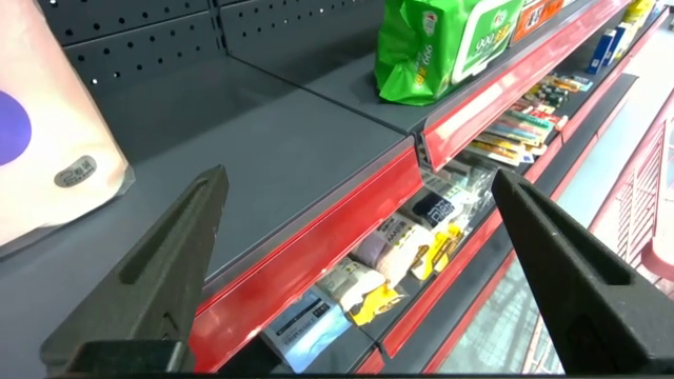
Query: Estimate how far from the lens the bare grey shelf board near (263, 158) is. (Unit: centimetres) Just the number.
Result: 29
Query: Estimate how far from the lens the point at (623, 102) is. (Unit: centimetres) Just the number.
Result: 190
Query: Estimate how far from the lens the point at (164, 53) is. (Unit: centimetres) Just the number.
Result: 41
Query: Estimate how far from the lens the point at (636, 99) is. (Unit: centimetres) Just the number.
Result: 211
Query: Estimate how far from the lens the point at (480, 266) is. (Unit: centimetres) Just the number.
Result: 111
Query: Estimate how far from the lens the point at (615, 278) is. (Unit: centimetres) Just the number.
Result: 8
